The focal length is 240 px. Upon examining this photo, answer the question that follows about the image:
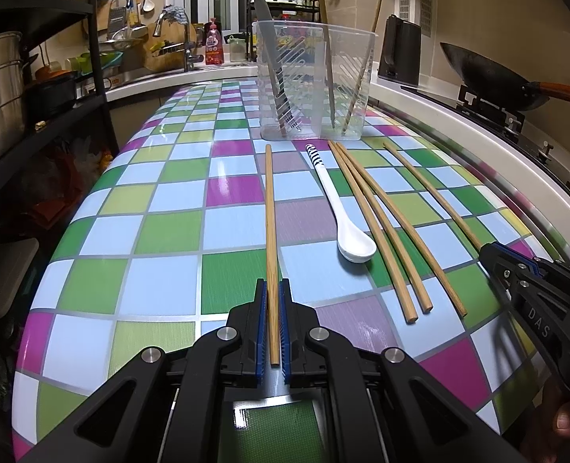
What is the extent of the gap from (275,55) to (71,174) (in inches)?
27.30

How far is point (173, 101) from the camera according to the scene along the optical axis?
18.92 inches

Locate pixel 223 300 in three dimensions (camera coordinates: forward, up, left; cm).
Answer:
(12.5, -3.8, 3.3)

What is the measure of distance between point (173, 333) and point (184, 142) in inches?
9.97

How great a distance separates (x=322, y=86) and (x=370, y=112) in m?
0.205

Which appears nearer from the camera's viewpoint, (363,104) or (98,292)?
(98,292)

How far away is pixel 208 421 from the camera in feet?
0.136

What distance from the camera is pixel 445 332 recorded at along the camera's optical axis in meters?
0.110

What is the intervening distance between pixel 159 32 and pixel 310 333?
123.2cm

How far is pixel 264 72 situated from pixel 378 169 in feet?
0.563

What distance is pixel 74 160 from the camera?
62.3cm

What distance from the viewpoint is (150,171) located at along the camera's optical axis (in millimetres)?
224

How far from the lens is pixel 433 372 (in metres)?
0.093

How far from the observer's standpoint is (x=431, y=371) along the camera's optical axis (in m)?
0.094

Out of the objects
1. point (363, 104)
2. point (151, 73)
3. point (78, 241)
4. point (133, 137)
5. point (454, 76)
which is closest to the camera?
point (78, 241)

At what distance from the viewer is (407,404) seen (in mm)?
45

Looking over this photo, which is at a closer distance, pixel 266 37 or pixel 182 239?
pixel 182 239

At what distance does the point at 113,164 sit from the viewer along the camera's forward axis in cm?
24.1

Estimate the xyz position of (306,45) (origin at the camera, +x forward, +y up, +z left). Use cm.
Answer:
(21.9, 21.2, -2.8)

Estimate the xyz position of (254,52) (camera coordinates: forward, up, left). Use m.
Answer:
(0.995, 0.916, 0.146)

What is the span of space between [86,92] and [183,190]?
1257 millimetres

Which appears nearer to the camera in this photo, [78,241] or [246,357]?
[246,357]

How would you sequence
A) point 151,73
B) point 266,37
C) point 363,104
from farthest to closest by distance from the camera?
1. point 151,73
2. point 363,104
3. point 266,37
